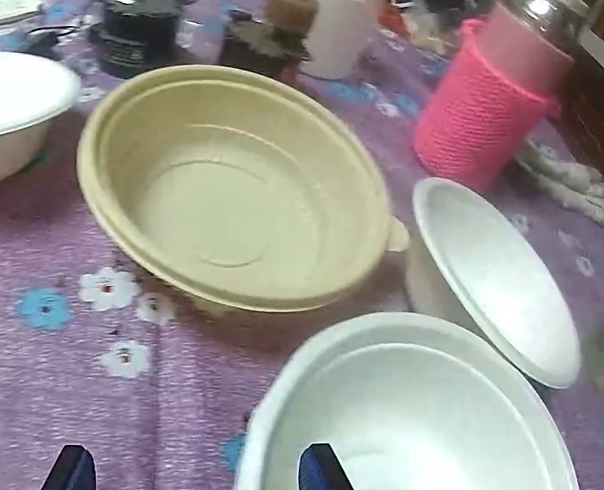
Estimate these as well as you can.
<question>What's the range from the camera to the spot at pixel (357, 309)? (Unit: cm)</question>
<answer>Approx. 25.0 cm</answer>
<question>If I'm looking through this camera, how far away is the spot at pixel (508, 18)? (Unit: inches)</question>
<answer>Approx. 11.4 in</answer>
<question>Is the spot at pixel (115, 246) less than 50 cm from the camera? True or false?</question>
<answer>True</answer>
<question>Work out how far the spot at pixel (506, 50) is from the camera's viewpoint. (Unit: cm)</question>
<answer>Approx. 29.6 cm</answer>
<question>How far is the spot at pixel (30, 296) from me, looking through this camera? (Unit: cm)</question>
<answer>Approx. 18.5 cm</answer>
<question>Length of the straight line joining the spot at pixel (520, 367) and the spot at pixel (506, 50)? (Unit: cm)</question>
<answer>Approx. 21.6 cm</answer>
